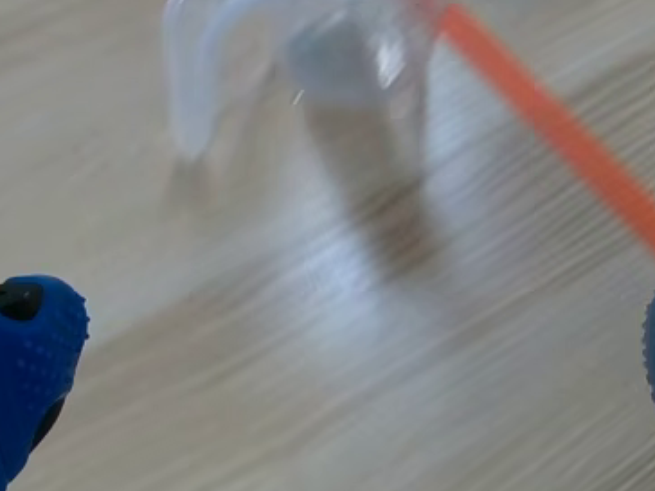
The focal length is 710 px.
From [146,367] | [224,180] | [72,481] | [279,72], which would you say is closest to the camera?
[72,481]

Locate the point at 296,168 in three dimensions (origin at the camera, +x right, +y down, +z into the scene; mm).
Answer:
(-15, -35, 324)

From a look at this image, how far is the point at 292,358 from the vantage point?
280mm

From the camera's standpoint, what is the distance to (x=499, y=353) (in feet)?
0.93

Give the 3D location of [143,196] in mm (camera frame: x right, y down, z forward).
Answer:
(-83, -22, 316)

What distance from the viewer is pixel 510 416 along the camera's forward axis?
0.27m

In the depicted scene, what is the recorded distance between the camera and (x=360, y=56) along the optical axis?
14.00 inches

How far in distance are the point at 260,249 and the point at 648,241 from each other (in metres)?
0.17

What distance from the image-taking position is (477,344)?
0.932ft

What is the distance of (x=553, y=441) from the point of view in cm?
26.5

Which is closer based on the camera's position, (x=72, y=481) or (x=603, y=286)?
(x=72, y=481)

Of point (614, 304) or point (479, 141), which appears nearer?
point (614, 304)

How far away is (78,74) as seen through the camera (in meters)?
0.35

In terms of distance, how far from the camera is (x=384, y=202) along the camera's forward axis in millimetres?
316

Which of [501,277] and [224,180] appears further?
[224,180]

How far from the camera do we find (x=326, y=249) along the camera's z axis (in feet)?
1.00

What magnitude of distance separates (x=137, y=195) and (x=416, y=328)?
0.14 meters

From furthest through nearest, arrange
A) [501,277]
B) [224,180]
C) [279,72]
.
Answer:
[279,72] → [224,180] → [501,277]

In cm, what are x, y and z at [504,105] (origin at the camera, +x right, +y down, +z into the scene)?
(8.4, -6.7, 34.2)

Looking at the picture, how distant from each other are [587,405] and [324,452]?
0.338ft

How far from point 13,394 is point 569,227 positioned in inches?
10.38

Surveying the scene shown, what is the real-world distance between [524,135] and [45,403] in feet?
0.91

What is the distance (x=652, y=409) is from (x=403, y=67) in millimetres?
192
